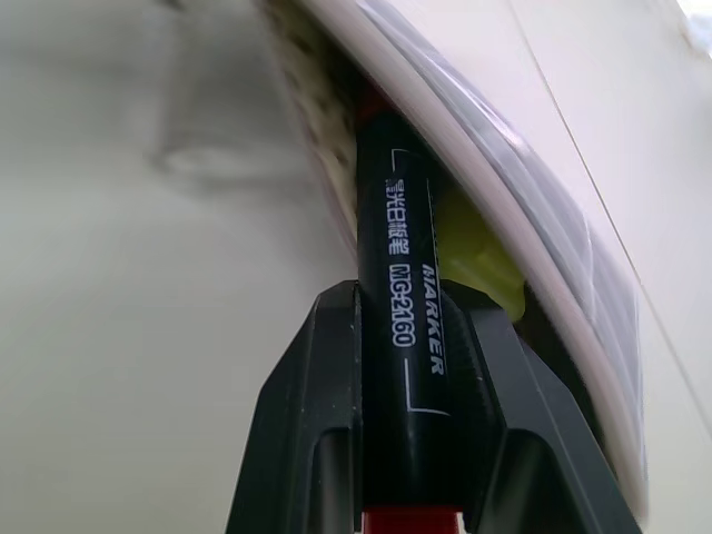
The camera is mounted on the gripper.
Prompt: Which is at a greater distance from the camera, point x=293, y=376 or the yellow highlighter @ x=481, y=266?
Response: yellow highlighter @ x=481, y=266

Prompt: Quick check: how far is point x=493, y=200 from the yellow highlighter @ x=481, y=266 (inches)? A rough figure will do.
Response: 1

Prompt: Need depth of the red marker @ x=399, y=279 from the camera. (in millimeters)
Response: 83

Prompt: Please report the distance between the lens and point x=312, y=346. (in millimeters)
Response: 67

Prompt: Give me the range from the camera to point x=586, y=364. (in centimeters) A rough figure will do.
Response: 7

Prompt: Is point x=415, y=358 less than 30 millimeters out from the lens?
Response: No.

